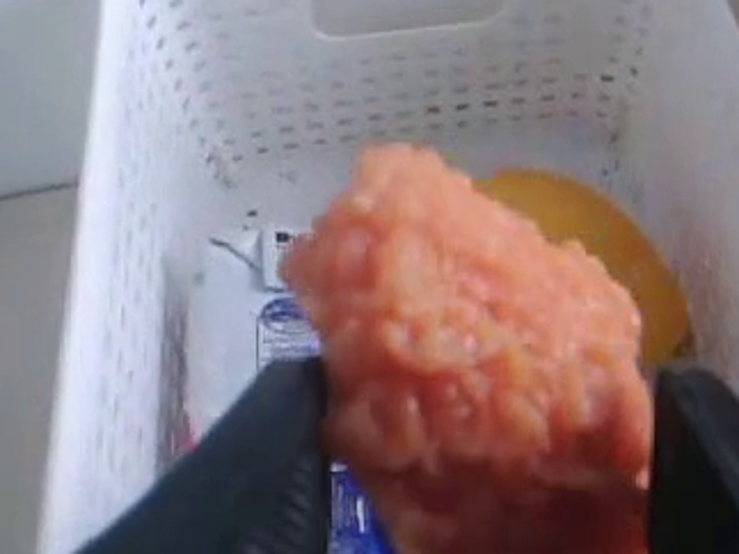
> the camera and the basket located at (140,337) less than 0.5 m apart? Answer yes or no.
Yes.
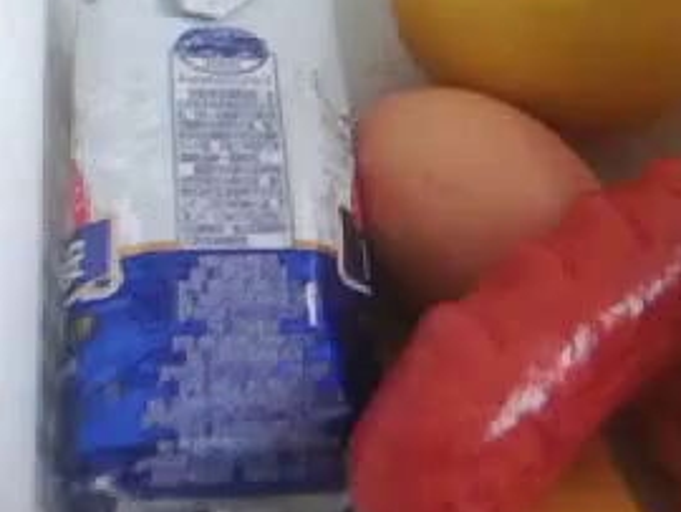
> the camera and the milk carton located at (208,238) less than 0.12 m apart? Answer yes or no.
No.
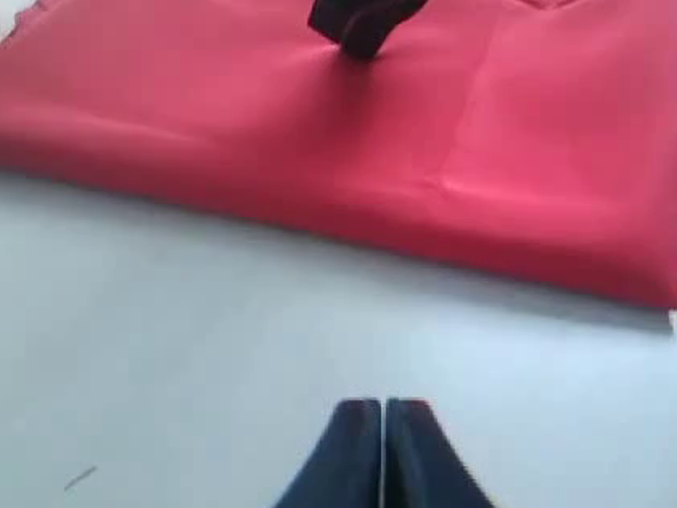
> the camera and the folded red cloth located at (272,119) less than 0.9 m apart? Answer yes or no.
Yes.
